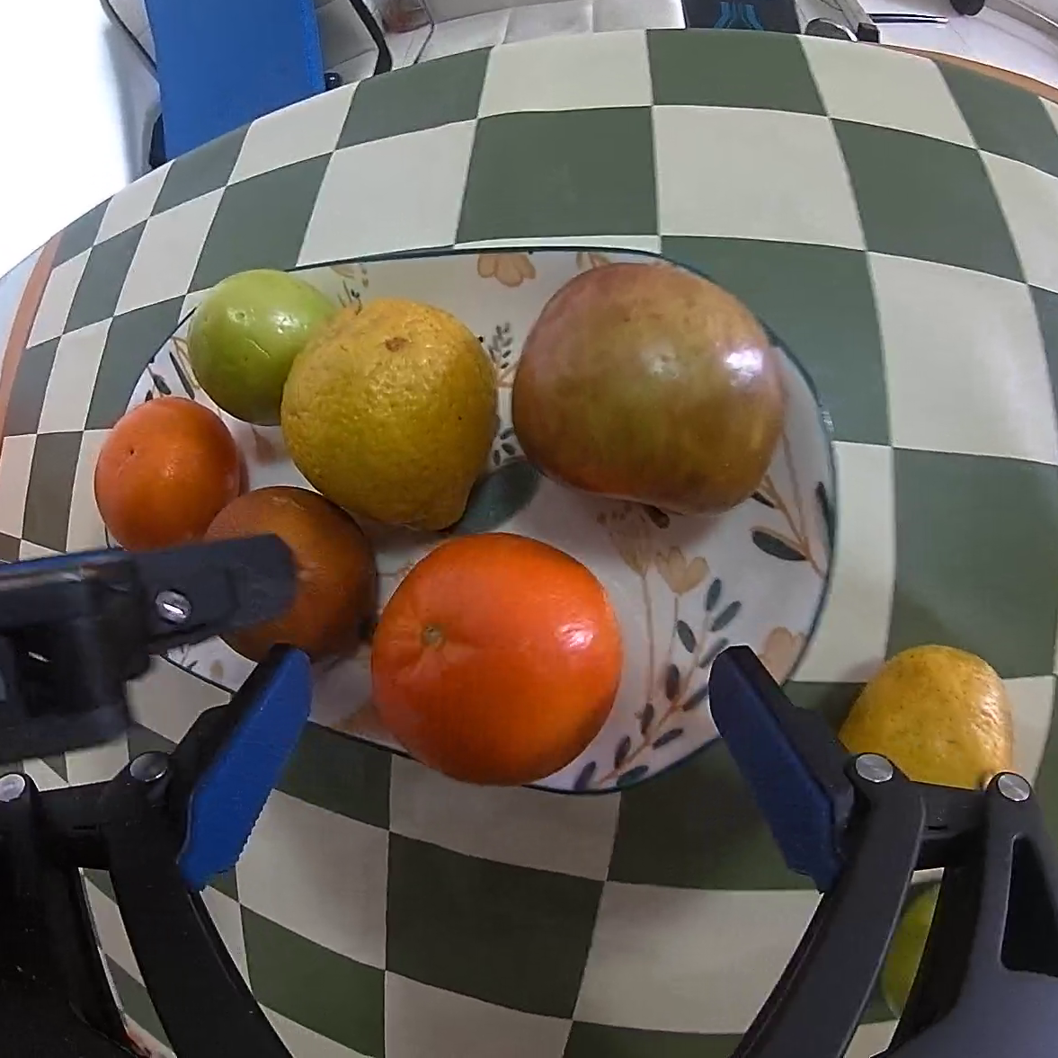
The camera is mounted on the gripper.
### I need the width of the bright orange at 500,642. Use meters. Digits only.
0.06

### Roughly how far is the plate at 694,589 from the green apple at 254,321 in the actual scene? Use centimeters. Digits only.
15

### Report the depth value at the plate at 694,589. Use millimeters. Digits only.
151

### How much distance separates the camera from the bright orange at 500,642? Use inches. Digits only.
4

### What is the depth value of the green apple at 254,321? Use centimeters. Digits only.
15

